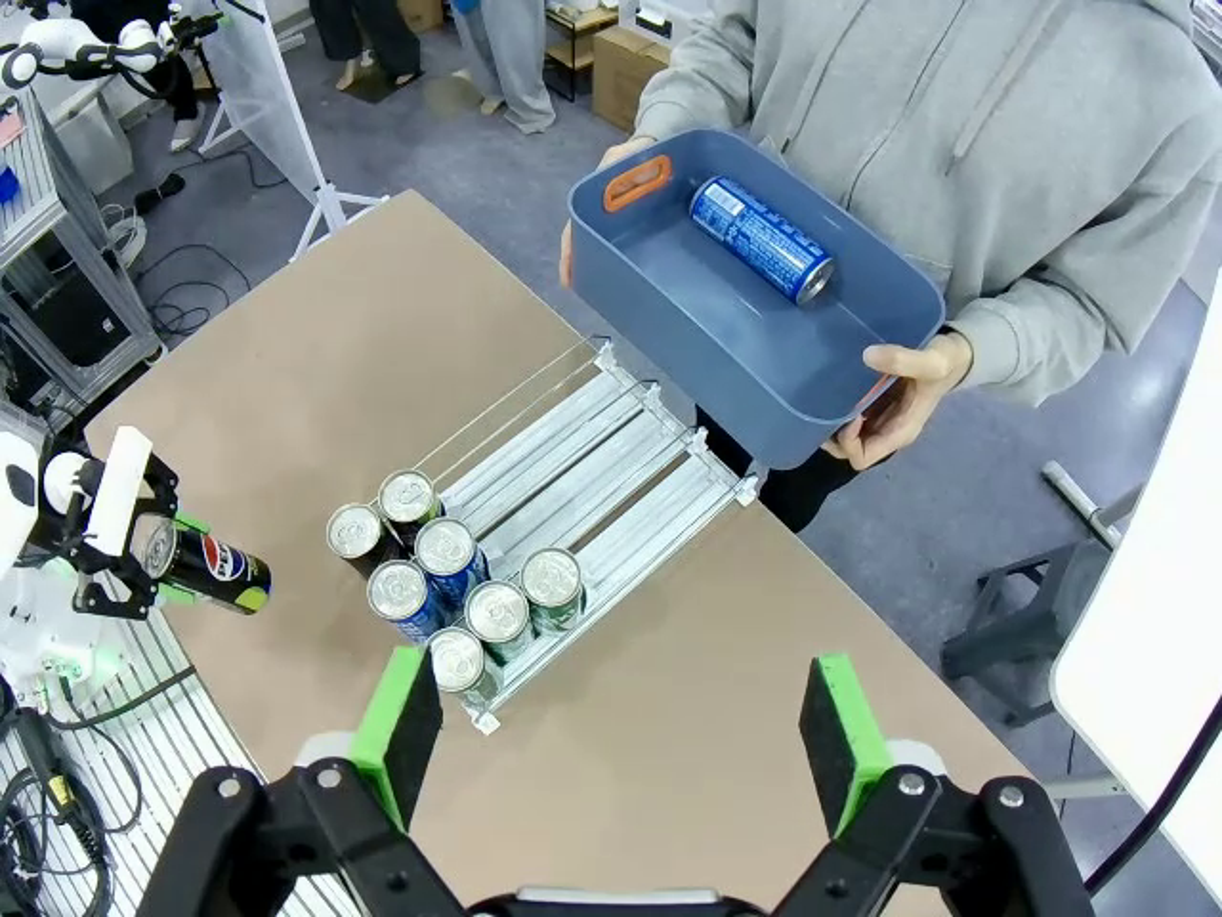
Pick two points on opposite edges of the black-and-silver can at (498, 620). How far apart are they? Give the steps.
Real size ≈ 4.8 cm
Endpoints: (479, 637), (524, 598)
Size in the image = √((524 - 479)² + (637 - 598)²) = 60 px
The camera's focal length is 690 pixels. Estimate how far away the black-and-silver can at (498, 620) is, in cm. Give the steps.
Depth = focal length × real size / size in the image = 690 × 4.8 / 60 = 55.2 cm
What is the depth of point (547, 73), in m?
2.320
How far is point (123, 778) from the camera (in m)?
0.692
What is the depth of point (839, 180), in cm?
56.5
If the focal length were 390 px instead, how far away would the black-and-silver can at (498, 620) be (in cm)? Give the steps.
Depth = focal length × real size / size in the image = 390 × 4.8 / 60 = 31.2 cm
